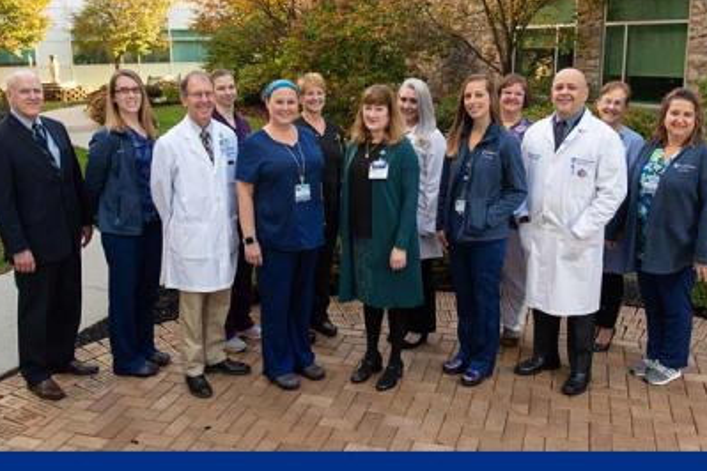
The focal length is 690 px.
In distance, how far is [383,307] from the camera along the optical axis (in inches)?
171

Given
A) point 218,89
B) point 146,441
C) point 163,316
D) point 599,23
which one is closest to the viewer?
point 146,441

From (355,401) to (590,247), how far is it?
68.4 inches

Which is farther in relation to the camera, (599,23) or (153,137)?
(599,23)

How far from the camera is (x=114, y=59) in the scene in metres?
29.5

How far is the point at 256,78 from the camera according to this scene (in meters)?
12.8

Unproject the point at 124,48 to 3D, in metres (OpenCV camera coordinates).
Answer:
(-9.45, -7.73, 28.07)

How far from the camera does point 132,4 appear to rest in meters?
27.2

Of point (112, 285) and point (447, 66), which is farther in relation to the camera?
point (447, 66)

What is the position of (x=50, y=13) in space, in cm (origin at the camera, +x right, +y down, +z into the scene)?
(-1253, -919, 2798)

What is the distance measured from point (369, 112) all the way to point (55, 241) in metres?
2.07

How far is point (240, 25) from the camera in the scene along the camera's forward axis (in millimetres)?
15862

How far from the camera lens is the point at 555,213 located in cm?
423

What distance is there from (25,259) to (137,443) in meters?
1.27

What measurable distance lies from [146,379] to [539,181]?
113 inches

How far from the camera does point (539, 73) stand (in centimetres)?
1319

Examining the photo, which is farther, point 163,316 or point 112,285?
point 163,316

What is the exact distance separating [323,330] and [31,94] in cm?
267

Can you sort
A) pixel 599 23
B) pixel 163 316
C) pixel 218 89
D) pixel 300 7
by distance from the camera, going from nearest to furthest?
pixel 218 89 → pixel 163 316 → pixel 599 23 → pixel 300 7

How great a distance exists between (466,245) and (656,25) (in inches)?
358

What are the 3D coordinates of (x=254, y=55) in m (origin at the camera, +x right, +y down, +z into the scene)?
(-2.16, -3.92, 14.81)

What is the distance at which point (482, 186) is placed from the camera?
4.13 metres

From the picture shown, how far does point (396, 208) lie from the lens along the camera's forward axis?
13.6 feet
